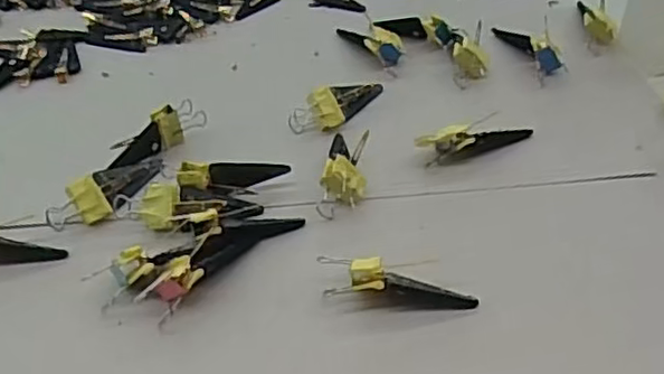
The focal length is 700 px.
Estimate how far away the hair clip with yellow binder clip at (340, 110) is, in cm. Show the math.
Endpoints: (288, 125), (382, 85)
Real size ≈ 7.3 cm
Size in the image = sqrt((382 - 288)^2 + (125 - 85)^2) = 102 px
Depth = focal length * real size / size in the image = 700 * 7.3 / 102 = 50.1 cm
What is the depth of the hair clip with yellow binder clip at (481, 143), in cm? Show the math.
Endpoints: (425, 164), (533, 131)
Real size ≈ 7.4 cm
Size in the image = sqrt((533 - 425)^2 + (164 - 131)^2) = 113 px
Depth = focal length * real size / size in the image = 700 * 7.4 / 113 = 45.8 cm
